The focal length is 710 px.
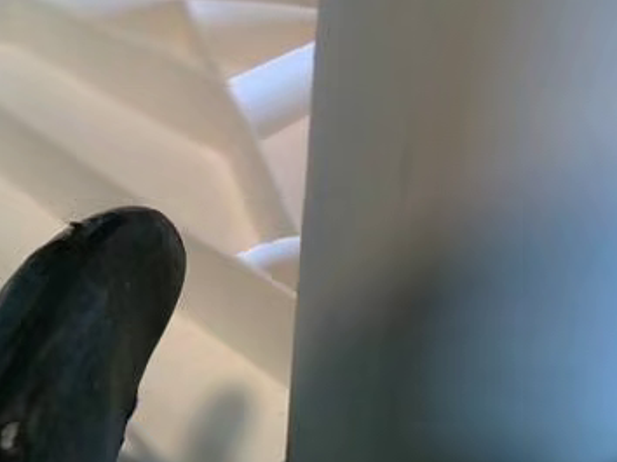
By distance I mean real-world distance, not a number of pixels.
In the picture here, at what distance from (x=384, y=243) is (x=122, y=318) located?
35 millimetres

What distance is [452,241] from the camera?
5.8 centimetres

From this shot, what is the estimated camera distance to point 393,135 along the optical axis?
2.30 inches

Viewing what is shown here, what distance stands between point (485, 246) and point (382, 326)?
0.042ft

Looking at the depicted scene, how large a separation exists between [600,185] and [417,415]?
0.026m

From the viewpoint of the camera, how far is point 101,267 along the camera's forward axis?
7.7 centimetres

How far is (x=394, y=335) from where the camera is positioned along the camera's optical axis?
0.208ft

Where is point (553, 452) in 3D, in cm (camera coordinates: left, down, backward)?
(-2.1, 1.9, -6.4)

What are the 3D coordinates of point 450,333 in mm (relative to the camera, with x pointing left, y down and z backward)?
(-12, 9, -60)

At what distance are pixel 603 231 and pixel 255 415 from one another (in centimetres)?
9.6

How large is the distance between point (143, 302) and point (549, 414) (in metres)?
0.049

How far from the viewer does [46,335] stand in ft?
0.220

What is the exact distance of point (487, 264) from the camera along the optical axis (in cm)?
5.7

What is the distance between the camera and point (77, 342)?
0.069m

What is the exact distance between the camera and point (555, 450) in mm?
63

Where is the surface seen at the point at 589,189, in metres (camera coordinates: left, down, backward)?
(-0.022, -0.003, -0.054)

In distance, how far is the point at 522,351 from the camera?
0.059 m

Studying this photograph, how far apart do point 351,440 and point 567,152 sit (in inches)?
1.43
